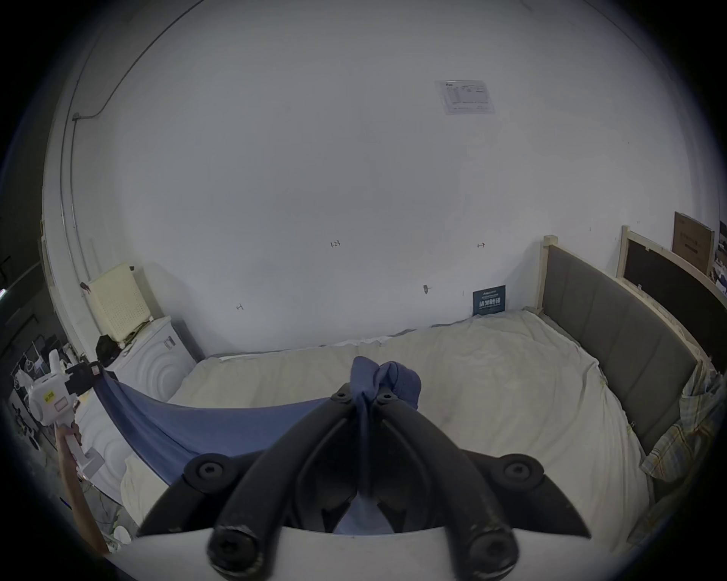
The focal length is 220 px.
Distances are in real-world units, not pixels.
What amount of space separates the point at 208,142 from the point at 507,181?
137.0cm

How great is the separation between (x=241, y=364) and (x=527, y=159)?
1704 mm

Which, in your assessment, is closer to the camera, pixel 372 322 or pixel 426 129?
pixel 426 129

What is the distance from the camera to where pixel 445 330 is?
89.0cm

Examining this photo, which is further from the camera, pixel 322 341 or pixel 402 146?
pixel 322 341

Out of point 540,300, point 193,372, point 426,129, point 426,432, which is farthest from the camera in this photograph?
point 193,372

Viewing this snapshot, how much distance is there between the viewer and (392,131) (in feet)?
2.179

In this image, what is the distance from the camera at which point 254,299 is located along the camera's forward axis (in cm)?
104.0

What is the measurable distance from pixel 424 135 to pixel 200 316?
1.582 m

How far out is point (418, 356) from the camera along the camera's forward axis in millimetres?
795

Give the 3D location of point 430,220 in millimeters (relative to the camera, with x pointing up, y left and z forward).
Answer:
(281, -267, 801)

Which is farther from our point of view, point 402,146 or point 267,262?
point 267,262

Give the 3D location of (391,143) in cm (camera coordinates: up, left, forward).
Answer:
(55.6, -10.6, 68.6)

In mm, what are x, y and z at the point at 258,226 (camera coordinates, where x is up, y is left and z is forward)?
(289, 471, 871)

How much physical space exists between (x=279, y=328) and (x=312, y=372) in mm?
375

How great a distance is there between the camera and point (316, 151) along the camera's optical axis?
28.24 inches

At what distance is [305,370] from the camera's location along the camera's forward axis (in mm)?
871

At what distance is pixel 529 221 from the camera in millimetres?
739

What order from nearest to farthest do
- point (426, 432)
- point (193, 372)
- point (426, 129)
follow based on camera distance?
point (426, 432) → point (426, 129) → point (193, 372)

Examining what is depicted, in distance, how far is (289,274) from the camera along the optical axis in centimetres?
95.8

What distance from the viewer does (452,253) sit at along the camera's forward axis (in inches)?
33.44

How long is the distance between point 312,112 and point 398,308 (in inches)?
36.54

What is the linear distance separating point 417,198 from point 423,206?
42 mm
